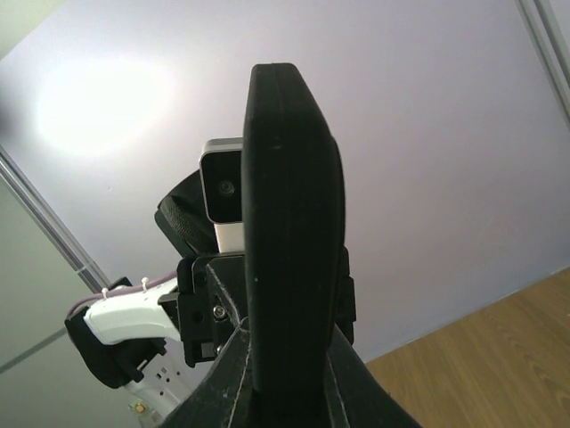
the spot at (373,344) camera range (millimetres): 812
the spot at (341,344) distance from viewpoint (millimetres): 72
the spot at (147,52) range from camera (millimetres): 659
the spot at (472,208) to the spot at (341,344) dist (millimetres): 732
